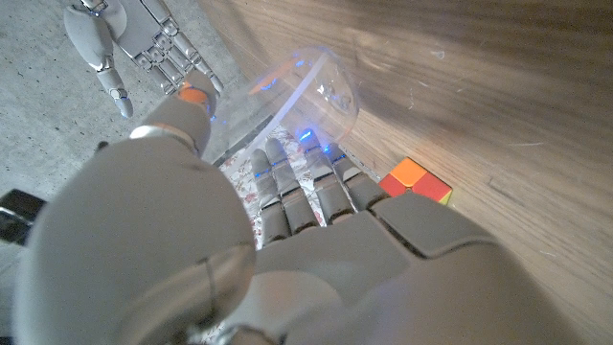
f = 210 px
Query: the camera and the surface at (418, 25) more than 6 cm apart?
Result: Yes.
Query: Depth-wise, which is further back, the surface at (353, 51) or the surface at (162, 23)?
Result: surface at (162, 23)
Query: Estimate the camera's range to the surface at (124, 82). In cm, please. Round it. Just the number.
Result: 71
